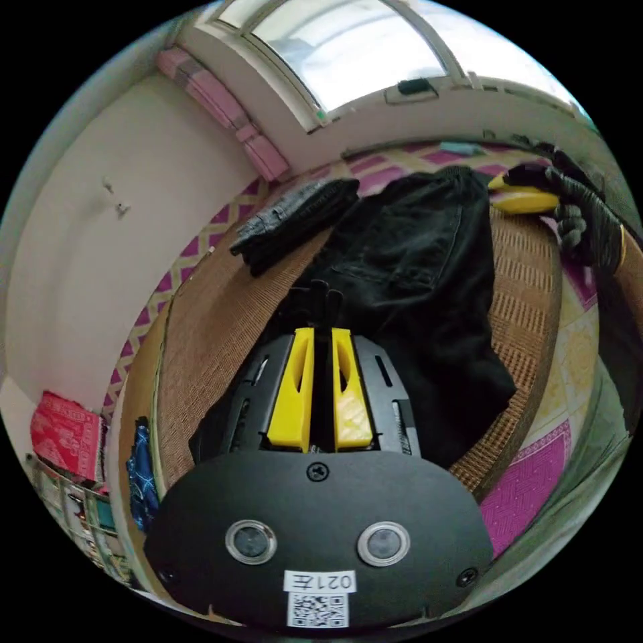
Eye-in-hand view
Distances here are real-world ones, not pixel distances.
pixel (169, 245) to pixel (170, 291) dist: 0.49 m
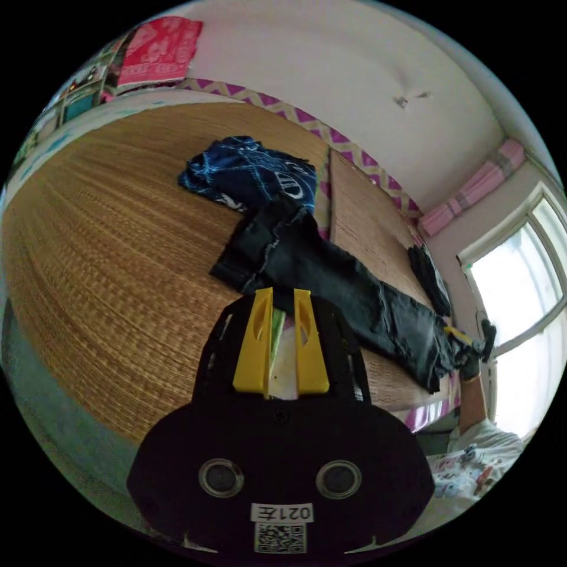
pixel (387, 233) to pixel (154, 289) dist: 1.09 m
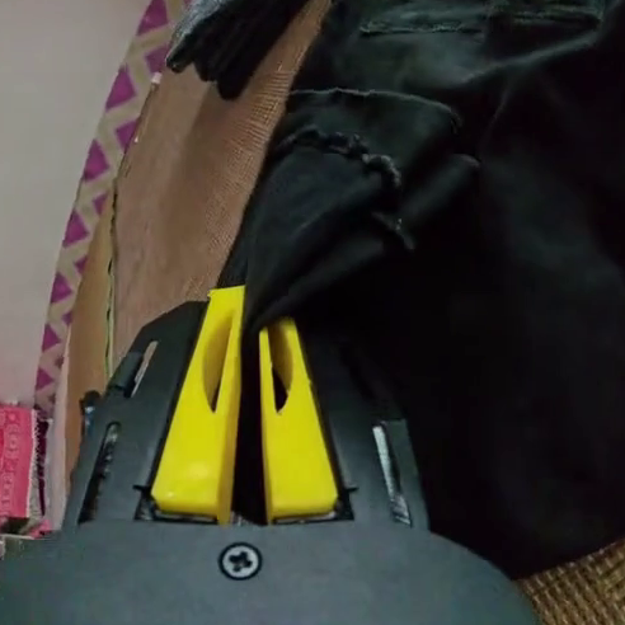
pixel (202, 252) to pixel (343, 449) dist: 0.50 m
